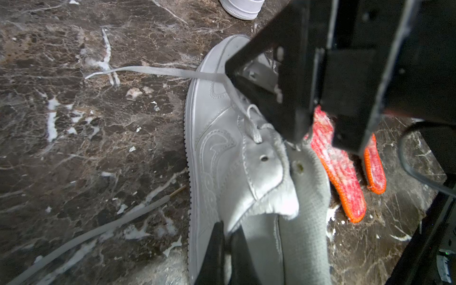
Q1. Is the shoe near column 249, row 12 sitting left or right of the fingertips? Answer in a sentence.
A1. In this image, the shoe near column 249, row 12 sits on the gripper's right.

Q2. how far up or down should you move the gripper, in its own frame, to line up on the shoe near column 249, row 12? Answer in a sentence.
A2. The up/down move of the end effector in its own frame that lines it up with the shoe near column 249, row 12 is 14.3 centimeters up.

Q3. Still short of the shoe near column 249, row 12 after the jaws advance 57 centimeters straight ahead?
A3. No

